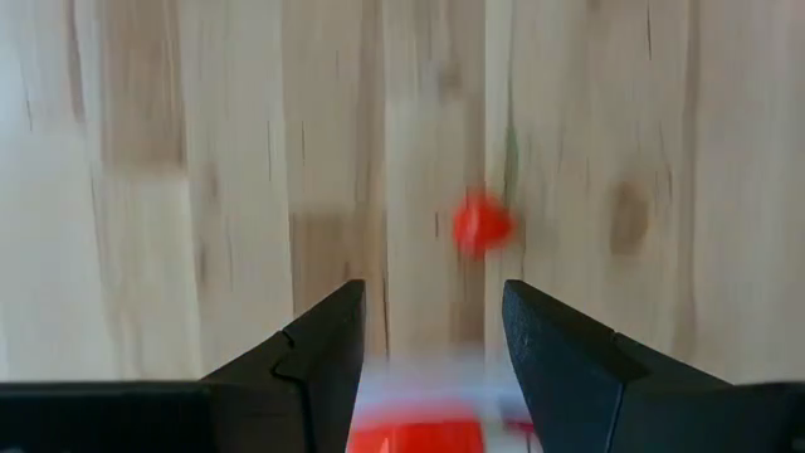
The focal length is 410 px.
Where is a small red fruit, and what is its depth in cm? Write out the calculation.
Position in the image: (482, 220)
Edges: (464, 252), (497, 201)
Apparent size = sqrt((497 - 464)**2 + (252 - 201)**2) = 61 px
Real size ~ 2.6 cm
Depth = focal length * real size / apparent size = 410 * 2.6 / 61 = 17.5 cm
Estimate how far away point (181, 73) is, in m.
0.17
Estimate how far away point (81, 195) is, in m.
0.17
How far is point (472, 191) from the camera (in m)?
0.18
